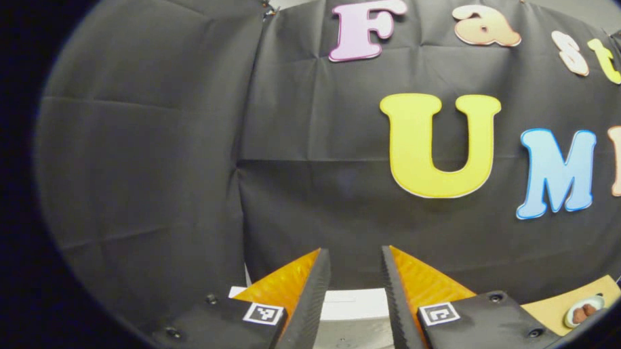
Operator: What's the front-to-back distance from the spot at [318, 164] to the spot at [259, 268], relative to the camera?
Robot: 11.2 centimeters
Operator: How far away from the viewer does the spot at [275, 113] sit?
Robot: 76.4 centimeters
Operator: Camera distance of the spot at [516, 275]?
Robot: 39.0 centimeters
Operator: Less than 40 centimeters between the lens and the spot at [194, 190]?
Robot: No
